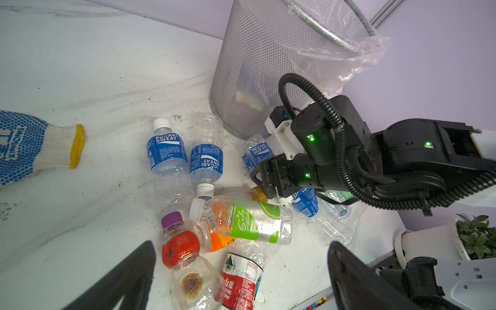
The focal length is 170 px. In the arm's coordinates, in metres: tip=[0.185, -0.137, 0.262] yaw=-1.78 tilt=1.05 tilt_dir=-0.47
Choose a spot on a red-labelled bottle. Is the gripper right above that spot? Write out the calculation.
Red-labelled bottle: pixel (241, 281)
Spot straight below the gripper: (184, 259)
Error right in the image ≈ 0.088 m
Error up in the image ≈ -0.028 m
Image right, in the arm's axes = (cos(yaw), sin(yaw)) = (cos(-1.78), sin(-1.78)) = (-0.208, -0.978)
Image up, in the arm's axes = (-sin(yaw), cos(yaw)) = (0.978, -0.208)
Move = error right × image right + error up × image up = 0.088 × (-0.208, -0.978) + (-0.028) × (0.978, -0.208) = (-0.046, -0.080) m
Target = tip + move = (0.185, -0.137) + (-0.046, -0.080) = (0.139, -0.217) m
Distance to move = √((-0.046)² + (-0.080)²) = 0.092 m
Lined up (within 0.02 m)? 0.092 ≥ 0.02, so no
